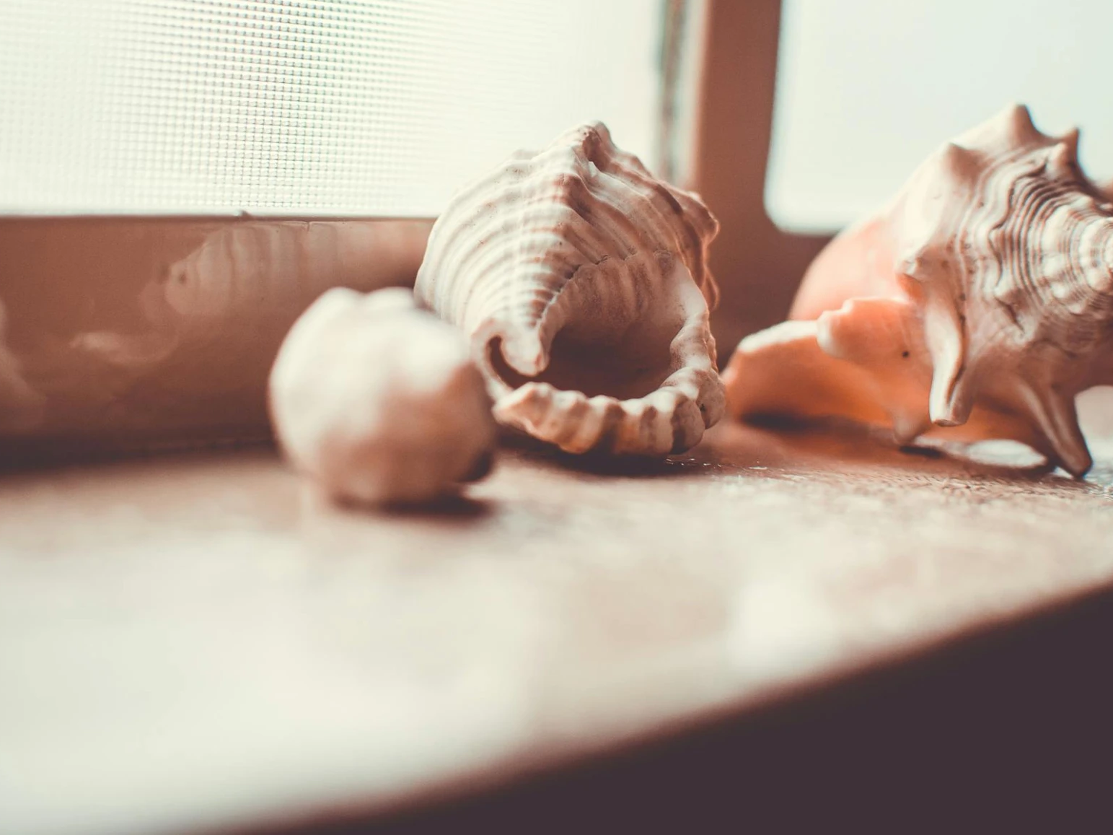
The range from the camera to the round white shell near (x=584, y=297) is 264mm.
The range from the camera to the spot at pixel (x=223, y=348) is 275mm.
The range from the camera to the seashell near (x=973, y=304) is 275mm.
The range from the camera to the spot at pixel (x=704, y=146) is 345mm.
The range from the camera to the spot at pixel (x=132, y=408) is 268mm.
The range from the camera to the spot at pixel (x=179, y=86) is 275mm.
